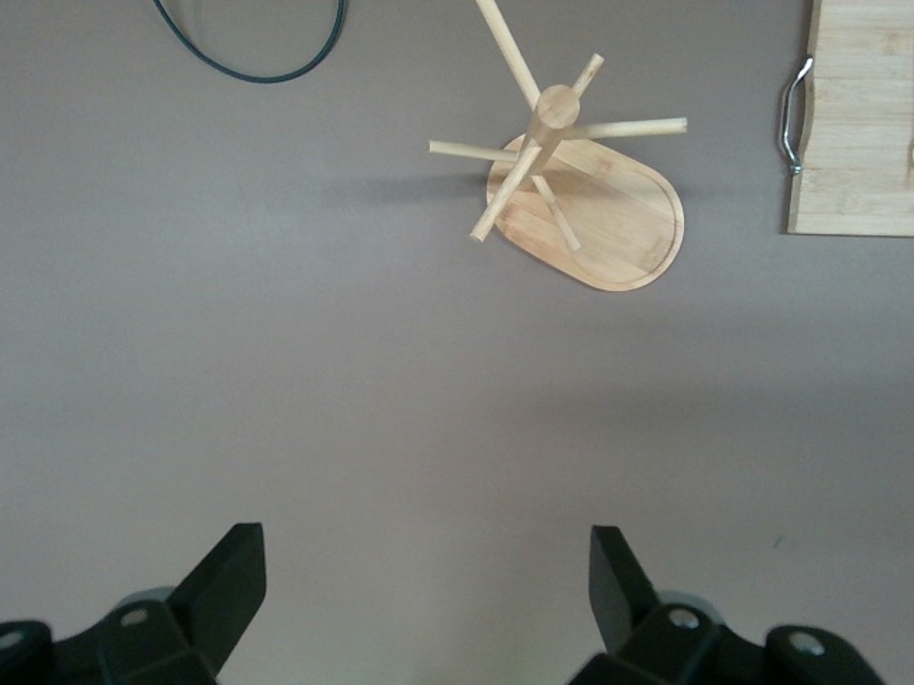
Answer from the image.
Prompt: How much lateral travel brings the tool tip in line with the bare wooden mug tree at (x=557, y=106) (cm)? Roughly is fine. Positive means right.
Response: +6

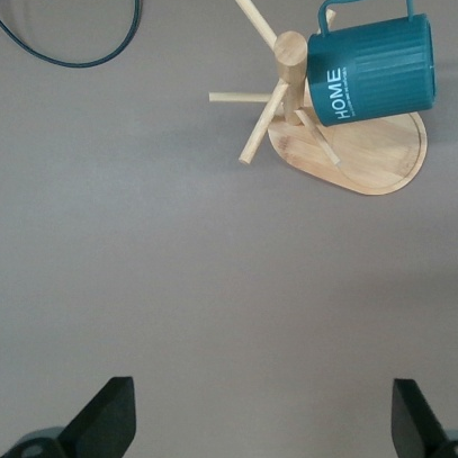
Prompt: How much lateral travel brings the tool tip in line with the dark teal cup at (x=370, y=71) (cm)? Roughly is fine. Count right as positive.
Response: +7

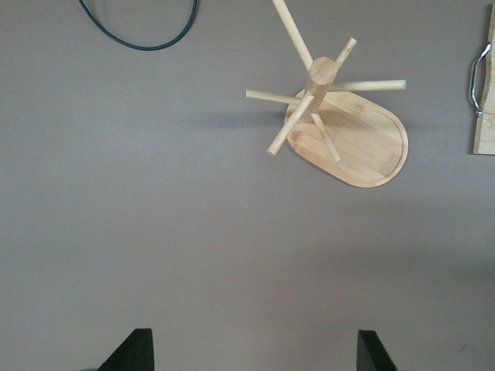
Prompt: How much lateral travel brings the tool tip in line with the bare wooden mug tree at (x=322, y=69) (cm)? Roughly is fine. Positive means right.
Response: +5

